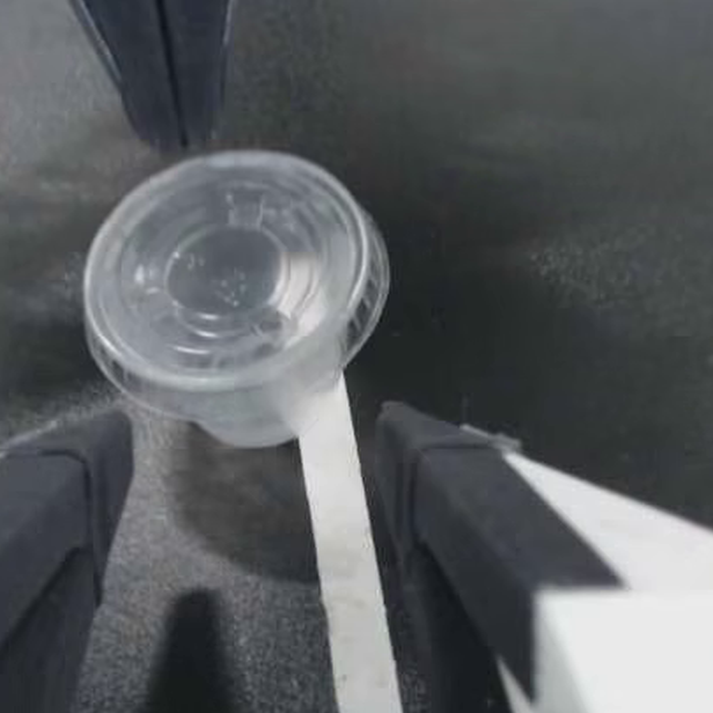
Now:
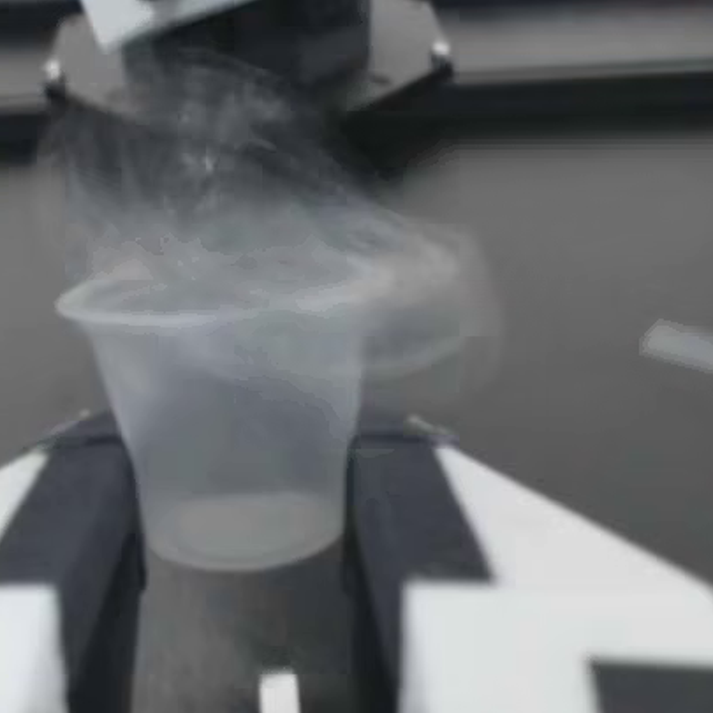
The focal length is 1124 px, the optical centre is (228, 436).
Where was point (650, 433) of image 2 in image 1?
out of view
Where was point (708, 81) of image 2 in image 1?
out of view
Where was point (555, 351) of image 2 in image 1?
out of view
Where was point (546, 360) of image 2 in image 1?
out of view
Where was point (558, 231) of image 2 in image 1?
out of view
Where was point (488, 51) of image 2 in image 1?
out of view
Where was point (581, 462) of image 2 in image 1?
out of view
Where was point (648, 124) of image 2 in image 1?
out of view
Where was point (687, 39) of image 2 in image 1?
out of view
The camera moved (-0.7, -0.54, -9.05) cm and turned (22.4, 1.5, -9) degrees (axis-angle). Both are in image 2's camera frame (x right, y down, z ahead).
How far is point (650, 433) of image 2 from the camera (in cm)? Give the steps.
Same point in image 1: out of view, so can't triangulate
Estimated depth ~ 35.0 cm
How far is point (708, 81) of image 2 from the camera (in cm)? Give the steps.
Same point in image 1: out of view, so can't triangulate
Estimated depth ~ 54.2 cm
